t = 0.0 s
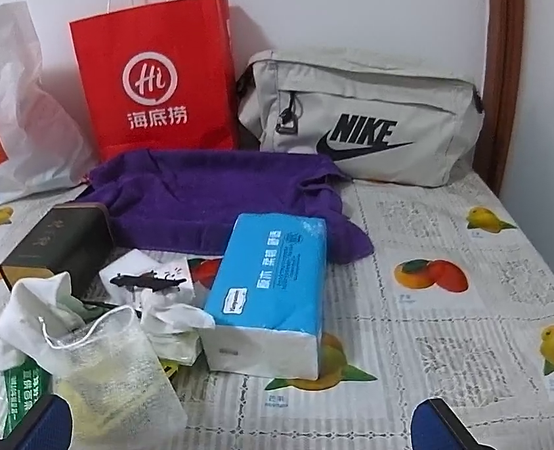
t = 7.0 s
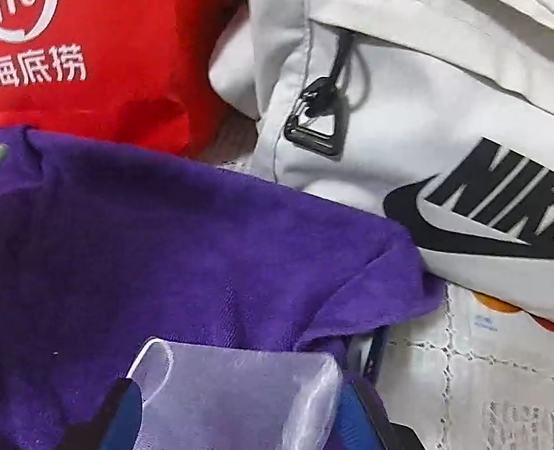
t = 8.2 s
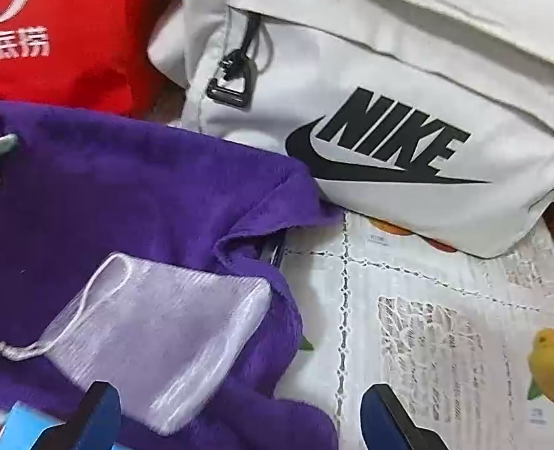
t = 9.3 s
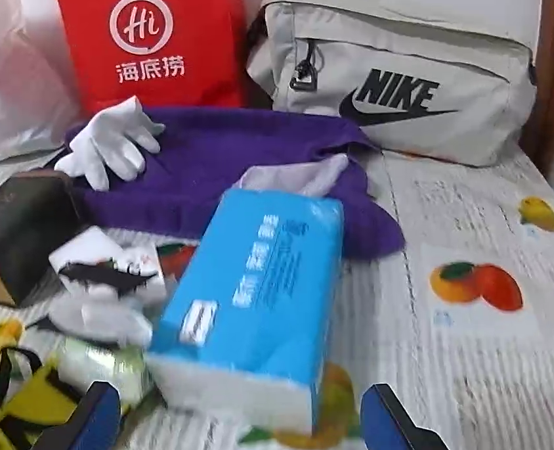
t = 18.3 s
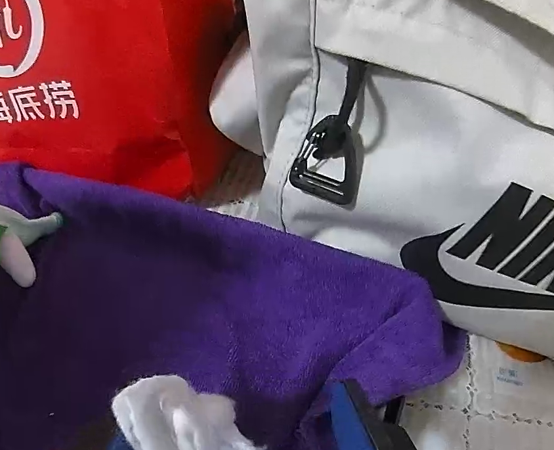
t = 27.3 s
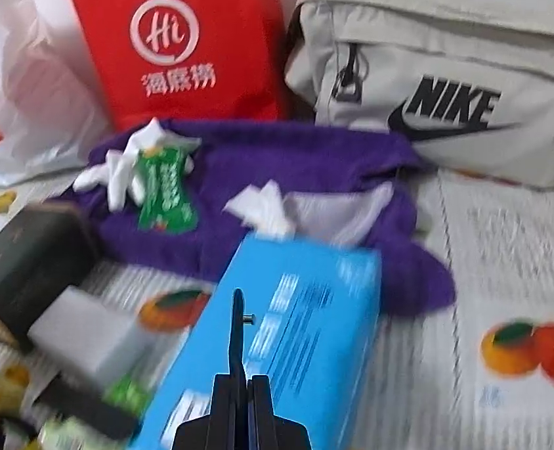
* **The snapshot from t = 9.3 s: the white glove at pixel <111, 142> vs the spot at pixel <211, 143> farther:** the spot at pixel <211, 143>
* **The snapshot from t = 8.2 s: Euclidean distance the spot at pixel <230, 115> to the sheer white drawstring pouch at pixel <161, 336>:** 6.2 in
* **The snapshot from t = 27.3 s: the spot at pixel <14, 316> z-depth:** 9.9 in
